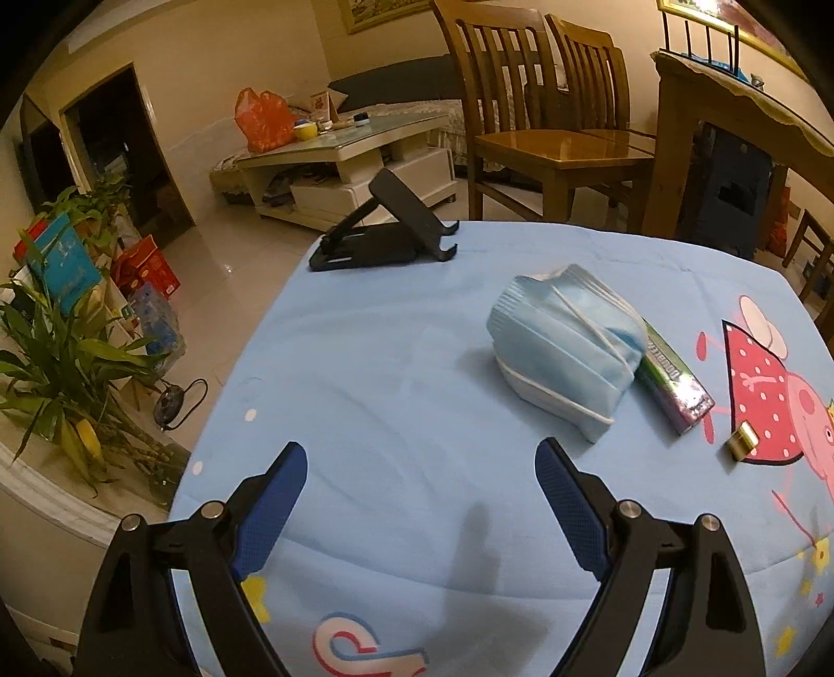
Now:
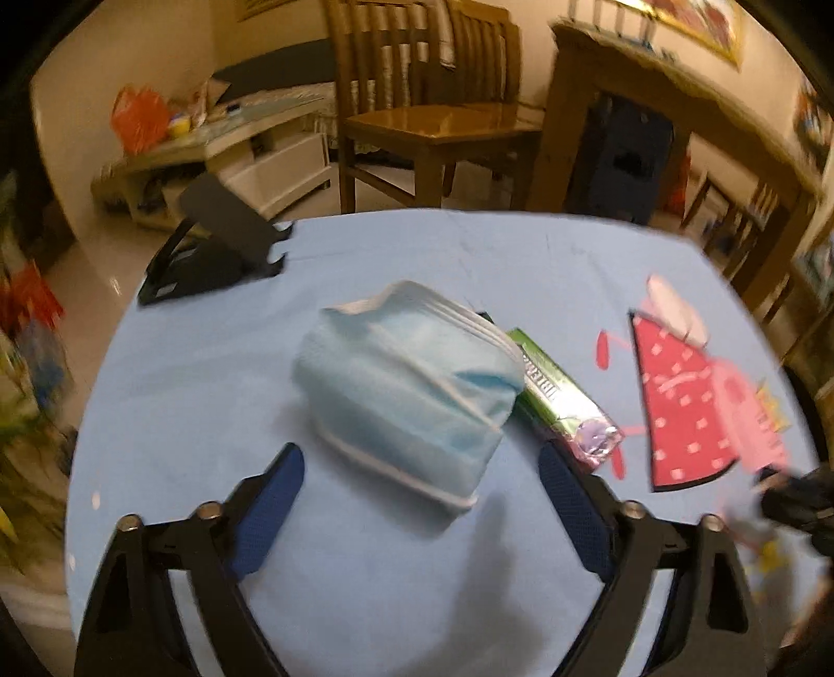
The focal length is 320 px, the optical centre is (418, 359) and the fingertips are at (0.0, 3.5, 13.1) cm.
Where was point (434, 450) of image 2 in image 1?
[592, 376]
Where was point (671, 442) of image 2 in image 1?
[749, 425]
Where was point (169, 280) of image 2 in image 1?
[342, 253]
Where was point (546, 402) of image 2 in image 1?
[660, 369]
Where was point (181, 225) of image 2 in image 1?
[361, 208]
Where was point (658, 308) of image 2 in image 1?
[746, 322]
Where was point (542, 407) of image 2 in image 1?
[657, 372]
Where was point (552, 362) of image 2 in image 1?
[665, 343]
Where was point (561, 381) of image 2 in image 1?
[672, 357]
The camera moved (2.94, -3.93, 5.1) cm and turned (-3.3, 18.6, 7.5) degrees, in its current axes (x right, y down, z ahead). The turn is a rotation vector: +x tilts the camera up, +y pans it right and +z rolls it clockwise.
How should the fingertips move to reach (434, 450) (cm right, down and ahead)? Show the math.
Match in image 1: (592, 376)
Lens distortion: significant, but it mostly cancels in the depth
With the camera's turn undone = (592, 376) rotated by (3.3, -18.6, -7.5) degrees = (474, 343)
Shift in y = 343 - 450 = -107 px
Pixels from centre = 343 - 359 = -16 px
Depth = (focal length × move down - pixels from centre × move ahead) / shift = (320 × (-3.93) - (-16) × 5.1) / (-107) = (-1257.6 - (-81.6)) / (-107) = -1176 / (-107) = 11.0 cm
Right of the camera = (x - centre x) × depth / focal length = (434 - 418) × 11.0 / 320 = 0.6 cm
Down from the camera = (y - centre y) × depth / focal length = (450 - 359) × 11.0 / 320 = 3.1 cm
From the fingertips = (right, down, depth) - fingertips = (0.6, 3.1, 11.0) - (0.0, 3.5, 13.1) = (0.6, -0.4, -2.1) cm
Between the fingers? yes
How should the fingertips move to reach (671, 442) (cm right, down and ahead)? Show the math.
Match in image 1: (749, 425)
Lens distortion: too large to triangulate
Depth by eye ≈ 13.8 cm
Right of the camera ≈ 14.6 cm
Down from the camera ≈ 4.8 cm
From the fingertips = (right, down, depth) - fingertips = (14.6, 4.8, 13.8) - (0.0, 3.5, 13.1) = (14.6, 1.3, 0.7) cm
Between the fingers? no
